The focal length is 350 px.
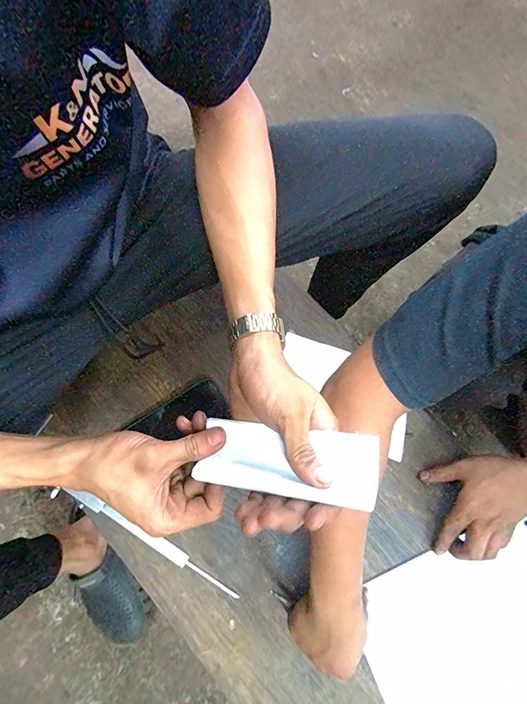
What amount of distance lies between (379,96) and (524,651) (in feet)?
4.06

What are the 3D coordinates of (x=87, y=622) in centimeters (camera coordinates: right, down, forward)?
(-35.2, 54.0, 69.3)

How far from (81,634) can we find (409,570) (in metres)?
0.65

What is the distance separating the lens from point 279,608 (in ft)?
1.50

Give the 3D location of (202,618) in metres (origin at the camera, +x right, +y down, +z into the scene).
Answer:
(-0.079, 0.345, 0.450)

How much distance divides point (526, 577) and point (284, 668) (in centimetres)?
35.1

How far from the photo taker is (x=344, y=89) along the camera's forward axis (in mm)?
988

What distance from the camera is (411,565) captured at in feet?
1.57

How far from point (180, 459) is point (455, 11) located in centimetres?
147.0

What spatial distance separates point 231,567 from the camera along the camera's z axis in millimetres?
466

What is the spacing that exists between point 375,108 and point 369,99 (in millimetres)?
32

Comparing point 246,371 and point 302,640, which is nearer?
point 246,371

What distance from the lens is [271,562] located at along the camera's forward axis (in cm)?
47.0

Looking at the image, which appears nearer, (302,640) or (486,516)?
(302,640)

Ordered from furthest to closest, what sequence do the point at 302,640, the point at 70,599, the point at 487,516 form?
the point at 70,599 → the point at 487,516 → the point at 302,640

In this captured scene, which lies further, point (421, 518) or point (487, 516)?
point (421, 518)

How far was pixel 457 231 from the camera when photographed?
0.92 meters

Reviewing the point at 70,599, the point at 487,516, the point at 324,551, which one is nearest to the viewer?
the point at 324,551

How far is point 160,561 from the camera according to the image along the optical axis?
1.507 feet

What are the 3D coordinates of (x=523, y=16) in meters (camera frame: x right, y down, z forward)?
(0.782, -1.006, 1.041)

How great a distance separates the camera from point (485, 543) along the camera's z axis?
0.43 m

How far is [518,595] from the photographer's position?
1.568 feet

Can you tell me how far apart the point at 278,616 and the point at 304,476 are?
33.5 cm
